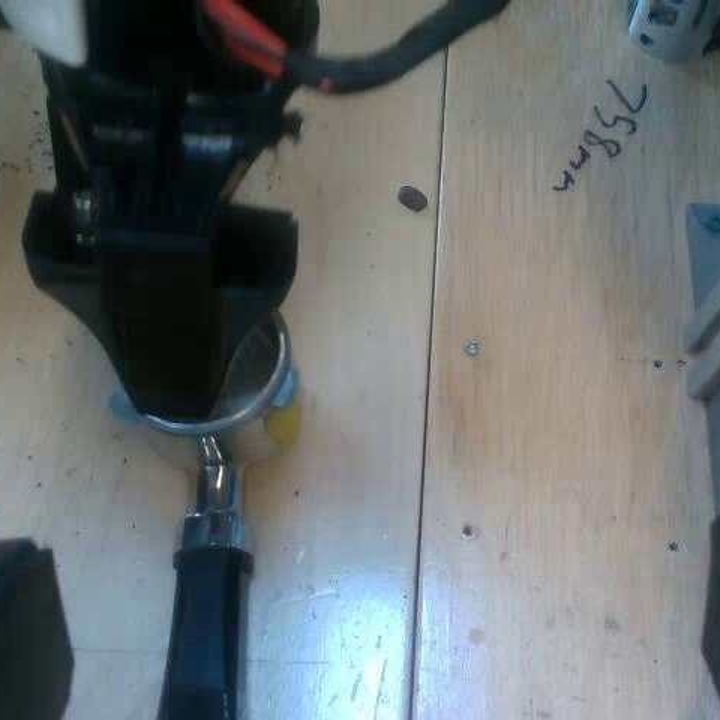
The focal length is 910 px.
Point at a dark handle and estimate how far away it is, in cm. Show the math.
Location: (201, 675)
Opposite edges: (171, 631), (240, 638)
Span in the image = √((240 − 171)² + (638 − 631)²) = 69 px
Real span ≈ 2.1 cm
Distance = focal length × real span ÷ span in the image = 910 × 2.1 ÷ 69 = 27.7 cm
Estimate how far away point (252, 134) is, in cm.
18.7
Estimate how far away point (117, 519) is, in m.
0.319
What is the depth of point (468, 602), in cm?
30.7
